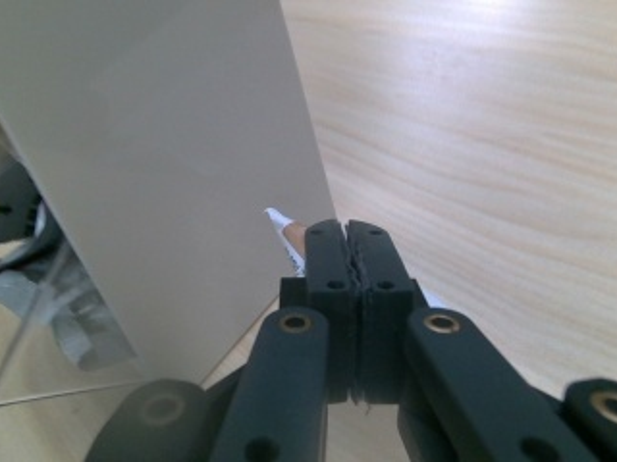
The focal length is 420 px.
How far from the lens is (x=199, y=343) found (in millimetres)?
182

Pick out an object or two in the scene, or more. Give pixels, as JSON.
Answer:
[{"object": "packet", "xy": [282, 231]}]

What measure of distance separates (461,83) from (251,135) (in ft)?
0.648

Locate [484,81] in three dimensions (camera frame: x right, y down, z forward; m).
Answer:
(0.122, -0.103, 0.288)

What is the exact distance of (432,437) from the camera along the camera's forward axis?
64mm

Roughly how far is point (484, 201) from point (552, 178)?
0.127 ft

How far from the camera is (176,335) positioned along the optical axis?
16.9 cm

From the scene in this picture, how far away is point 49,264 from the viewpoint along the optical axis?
0.601 feet

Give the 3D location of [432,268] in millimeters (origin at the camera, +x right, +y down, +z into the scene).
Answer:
(62, 19, 210)

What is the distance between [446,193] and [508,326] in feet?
0.272

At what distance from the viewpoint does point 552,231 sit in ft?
0.682

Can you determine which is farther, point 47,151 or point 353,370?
point 47,151

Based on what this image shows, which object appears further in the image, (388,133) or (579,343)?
(388,133)

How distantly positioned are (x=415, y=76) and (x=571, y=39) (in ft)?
0.360

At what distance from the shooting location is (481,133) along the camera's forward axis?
0.851 feet

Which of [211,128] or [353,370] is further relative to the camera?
[211,128]

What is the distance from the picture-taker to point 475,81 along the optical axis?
0.289 metres

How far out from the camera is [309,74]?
340 mm
